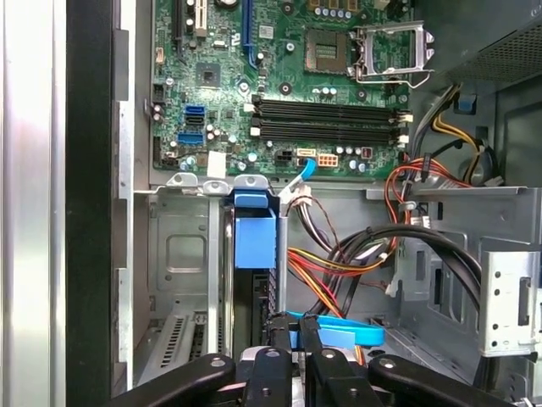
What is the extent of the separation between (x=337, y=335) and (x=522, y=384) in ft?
0.451

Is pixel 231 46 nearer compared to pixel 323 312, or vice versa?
pixel 323 312

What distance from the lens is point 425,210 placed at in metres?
0.306

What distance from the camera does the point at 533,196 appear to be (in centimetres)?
19.8

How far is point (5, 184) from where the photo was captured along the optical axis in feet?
0.984

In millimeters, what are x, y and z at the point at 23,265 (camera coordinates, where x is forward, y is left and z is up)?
(304, 227, -53)

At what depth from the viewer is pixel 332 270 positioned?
0.272 metres

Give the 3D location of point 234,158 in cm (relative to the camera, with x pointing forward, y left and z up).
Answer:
(30.9, 3.4, 4.5)

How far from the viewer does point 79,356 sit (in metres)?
0.147

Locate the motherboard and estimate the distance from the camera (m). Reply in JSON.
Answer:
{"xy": [279, 85], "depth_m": 0.314}

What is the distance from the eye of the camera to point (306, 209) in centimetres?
31.5

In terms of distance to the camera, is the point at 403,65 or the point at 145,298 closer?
the point at 145,298

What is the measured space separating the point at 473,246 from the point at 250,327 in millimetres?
177

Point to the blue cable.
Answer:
(367, 334)

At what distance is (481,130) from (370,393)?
0.364 meters

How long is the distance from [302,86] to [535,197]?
0.679 feet

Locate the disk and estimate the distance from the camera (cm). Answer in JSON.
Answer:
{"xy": [256, 245], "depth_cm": 17.4}

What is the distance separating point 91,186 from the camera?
0.479 ft

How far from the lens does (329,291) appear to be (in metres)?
0.274

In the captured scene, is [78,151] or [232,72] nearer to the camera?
[78,151]
